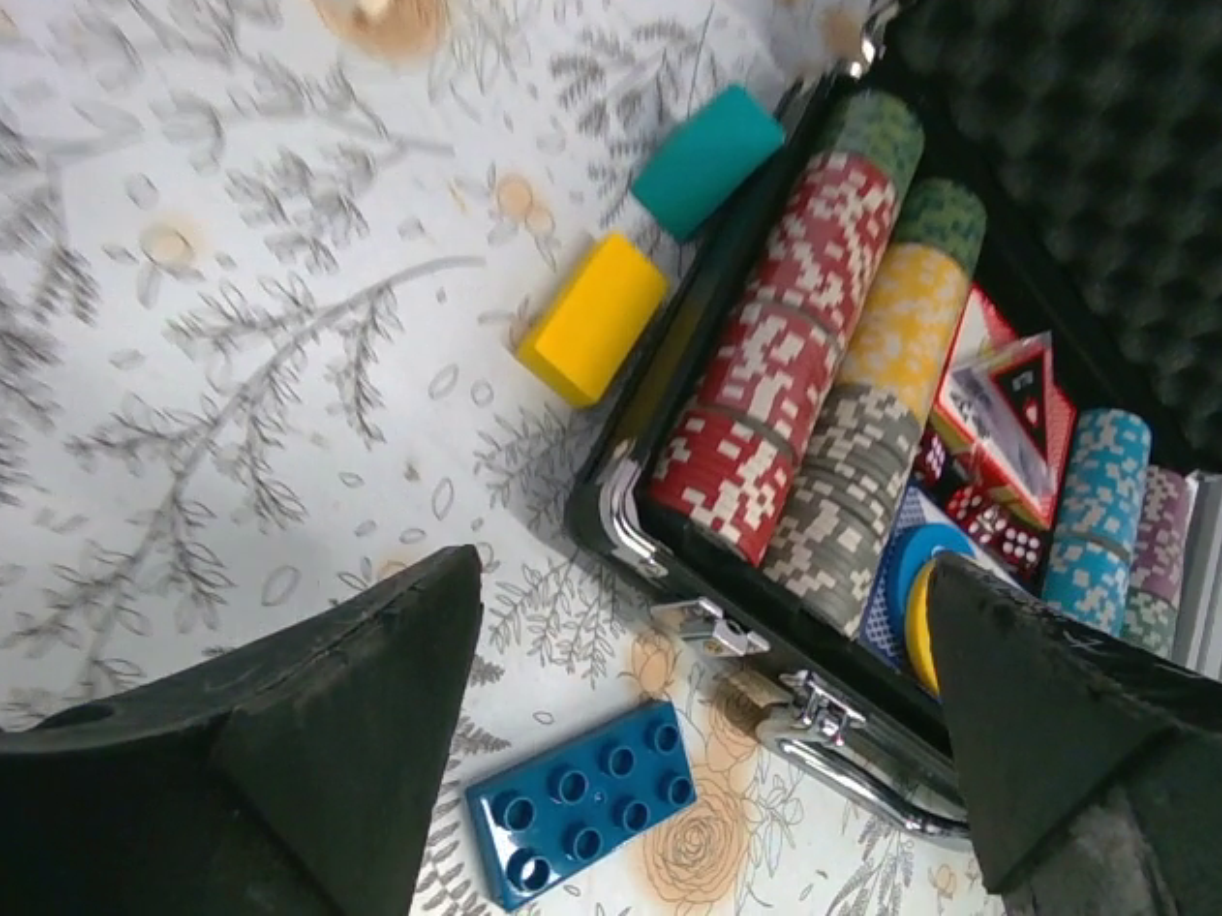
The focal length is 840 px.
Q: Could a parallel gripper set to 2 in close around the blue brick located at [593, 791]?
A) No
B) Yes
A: B
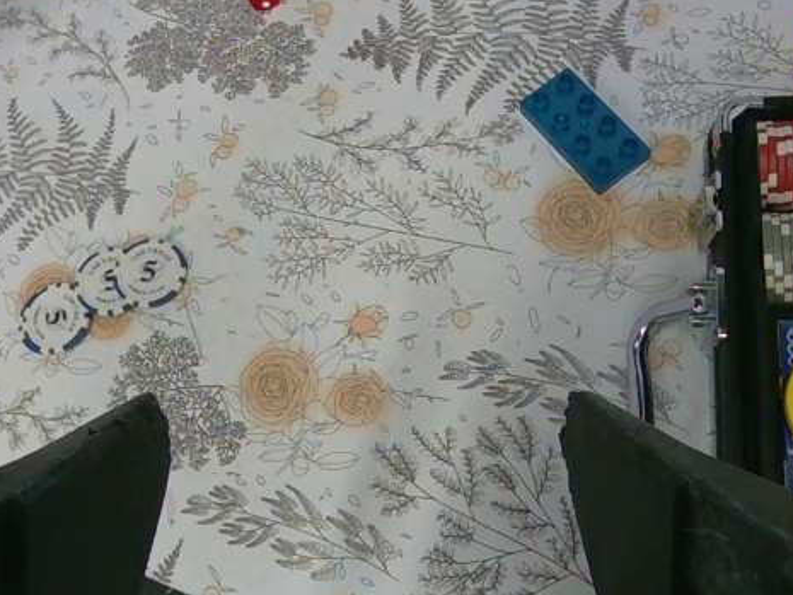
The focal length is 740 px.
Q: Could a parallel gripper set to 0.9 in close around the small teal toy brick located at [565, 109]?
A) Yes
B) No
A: B
